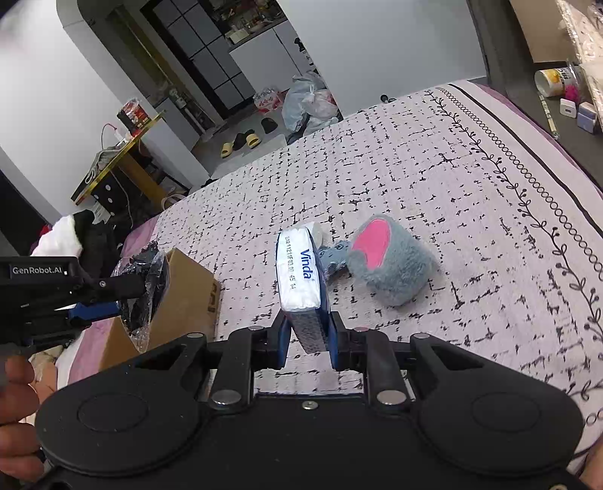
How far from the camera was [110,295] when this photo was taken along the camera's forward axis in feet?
0.50

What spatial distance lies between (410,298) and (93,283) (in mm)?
250

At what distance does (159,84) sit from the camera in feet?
8.12

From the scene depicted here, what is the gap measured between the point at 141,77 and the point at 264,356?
342.7cm

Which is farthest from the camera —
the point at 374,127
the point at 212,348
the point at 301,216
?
the point at 374,127

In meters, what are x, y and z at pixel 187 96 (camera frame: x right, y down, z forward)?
(-1.398, -1.744, 2.668)

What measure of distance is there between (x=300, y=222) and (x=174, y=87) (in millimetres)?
3139

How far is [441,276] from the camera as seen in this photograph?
0.26 m

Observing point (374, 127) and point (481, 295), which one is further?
point (374, 127)

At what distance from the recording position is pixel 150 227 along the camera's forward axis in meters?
0.78

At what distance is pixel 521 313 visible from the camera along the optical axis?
19.0cm

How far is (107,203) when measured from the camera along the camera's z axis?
1349mm

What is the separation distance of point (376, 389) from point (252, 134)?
216.0 cm

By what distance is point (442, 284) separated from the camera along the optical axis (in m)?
0.26

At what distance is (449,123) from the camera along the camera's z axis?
39.7 cm

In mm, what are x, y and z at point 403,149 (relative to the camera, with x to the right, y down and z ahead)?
(149, -158, 413)

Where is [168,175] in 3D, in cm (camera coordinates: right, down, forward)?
(-95.8, -49.8, 169.6)

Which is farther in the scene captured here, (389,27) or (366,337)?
(389,27)

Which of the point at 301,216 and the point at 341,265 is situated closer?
the point at 341,265

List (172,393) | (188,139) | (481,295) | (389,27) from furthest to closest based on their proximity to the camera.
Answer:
1. (188,139)
2. (389,27)
3. (481,295)
4. (172,393)

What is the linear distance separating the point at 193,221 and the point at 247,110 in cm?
266.4

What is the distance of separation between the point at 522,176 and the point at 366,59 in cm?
125.0

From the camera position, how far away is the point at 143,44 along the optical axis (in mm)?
2126
